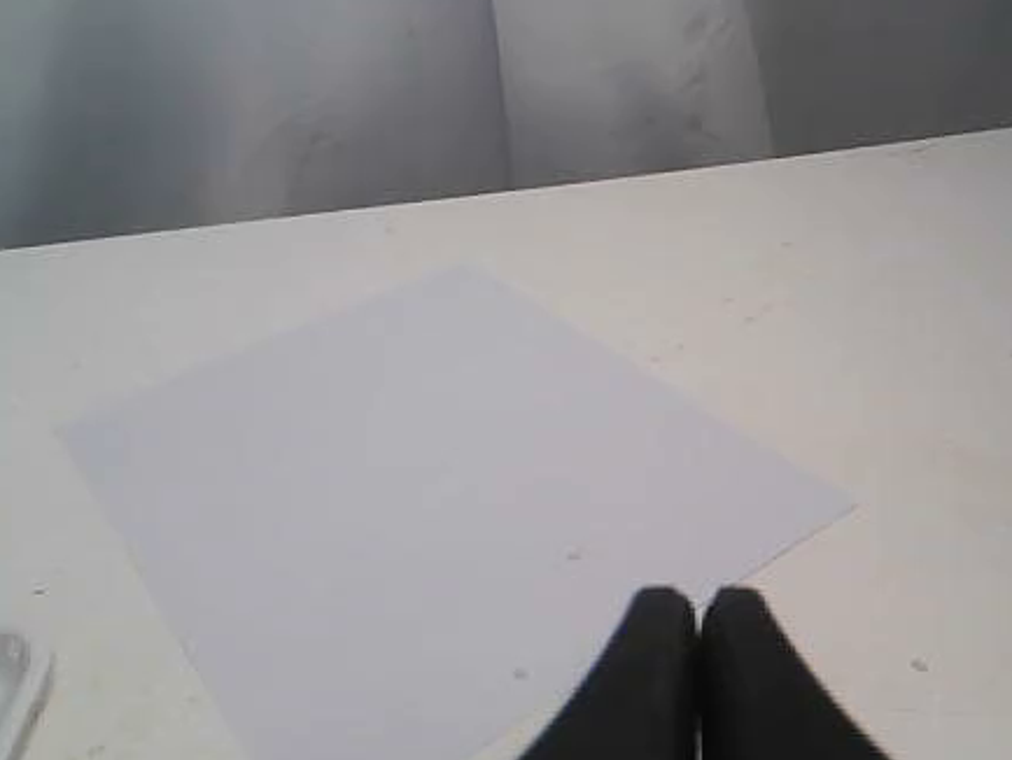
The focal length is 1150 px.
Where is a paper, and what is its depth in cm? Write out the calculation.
Position in the image: (395, 514)
Endpoints: (184, 644), (637, 371)
Span in the image = √((637 − 184)² + (644 − 371)²) = 529 px
Physical span ≈ 20.6 cm
Distance = focal length × physical span / span in the image = 1150 × 20.6 / 529 = 44.8 cm
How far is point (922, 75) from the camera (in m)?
0.77
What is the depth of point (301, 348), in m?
0.54
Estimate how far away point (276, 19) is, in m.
0.69
